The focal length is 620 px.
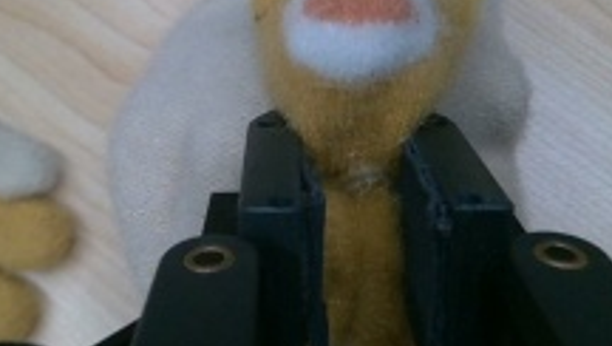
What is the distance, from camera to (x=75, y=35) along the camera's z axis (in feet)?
0.666

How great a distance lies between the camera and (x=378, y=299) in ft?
0.325

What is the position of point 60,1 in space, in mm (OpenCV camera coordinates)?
(-85, -59, 206)

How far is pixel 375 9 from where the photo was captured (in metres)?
0.104

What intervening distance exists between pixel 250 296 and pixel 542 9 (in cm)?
17.4

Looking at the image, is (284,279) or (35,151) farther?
(35,151)

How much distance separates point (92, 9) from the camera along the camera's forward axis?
20.5 cm

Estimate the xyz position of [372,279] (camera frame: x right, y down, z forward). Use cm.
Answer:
(1.0, 1.6, 9.9)

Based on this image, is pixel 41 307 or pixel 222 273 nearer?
pixel 222 273

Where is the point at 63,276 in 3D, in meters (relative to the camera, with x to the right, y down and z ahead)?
(-0.073, 0.031, 0.187)

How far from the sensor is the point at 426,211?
0.081m

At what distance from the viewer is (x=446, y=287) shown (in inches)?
3.02

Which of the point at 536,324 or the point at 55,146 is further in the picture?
the point at 55,146

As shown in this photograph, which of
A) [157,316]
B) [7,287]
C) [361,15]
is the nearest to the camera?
[157,316]

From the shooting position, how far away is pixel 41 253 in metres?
0.183

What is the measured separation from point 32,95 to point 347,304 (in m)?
0.146

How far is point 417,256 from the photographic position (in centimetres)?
8.7

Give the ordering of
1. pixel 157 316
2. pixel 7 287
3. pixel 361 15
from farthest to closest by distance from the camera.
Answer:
1. pixel 7 287
2. pixel 361 15
3. pixel 157 316

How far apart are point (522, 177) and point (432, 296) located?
12.2 centimetres

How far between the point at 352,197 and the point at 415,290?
2.1 centimetres

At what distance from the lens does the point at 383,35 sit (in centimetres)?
10.2

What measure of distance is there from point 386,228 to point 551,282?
3.7 cm
